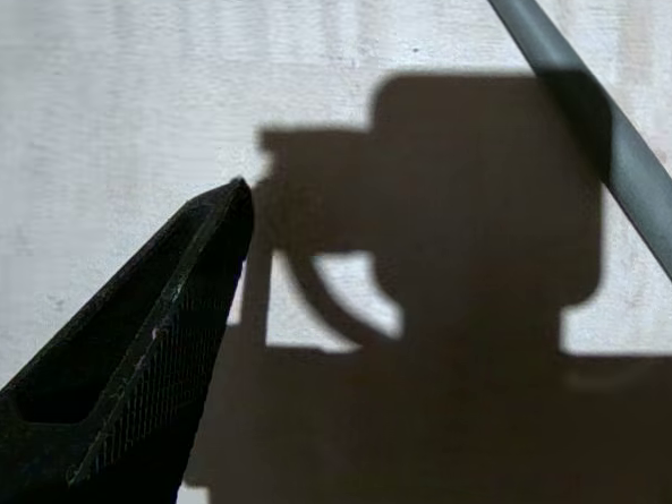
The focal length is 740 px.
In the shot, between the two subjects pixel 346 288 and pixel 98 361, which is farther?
pixel 346 288

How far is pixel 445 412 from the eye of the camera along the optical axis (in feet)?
0.476

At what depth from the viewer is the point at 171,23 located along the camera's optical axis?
0.476 feet

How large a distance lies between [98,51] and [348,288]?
64mm

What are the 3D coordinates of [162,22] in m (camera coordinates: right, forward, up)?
(-0.032, 0.145, 0.043)

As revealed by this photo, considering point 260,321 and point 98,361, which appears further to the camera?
point 260,321

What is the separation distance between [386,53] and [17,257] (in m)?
0.080

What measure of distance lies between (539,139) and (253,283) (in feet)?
0.203

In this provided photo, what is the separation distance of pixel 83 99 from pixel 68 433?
87 mm

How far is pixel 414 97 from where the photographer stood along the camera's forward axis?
141 mm

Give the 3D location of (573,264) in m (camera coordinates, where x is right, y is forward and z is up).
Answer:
(0.047, 0.140, -0.002)

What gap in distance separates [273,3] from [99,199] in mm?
50

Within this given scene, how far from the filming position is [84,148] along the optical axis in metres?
0.149

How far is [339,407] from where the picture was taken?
14.7 centimetres

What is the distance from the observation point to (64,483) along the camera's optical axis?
0.072m

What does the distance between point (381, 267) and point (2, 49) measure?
81mm

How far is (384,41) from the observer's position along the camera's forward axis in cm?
14.1

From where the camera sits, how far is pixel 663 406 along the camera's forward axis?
140mm

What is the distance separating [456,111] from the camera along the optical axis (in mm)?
140

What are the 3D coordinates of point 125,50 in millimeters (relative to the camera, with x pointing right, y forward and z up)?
(-38, 146, 38)
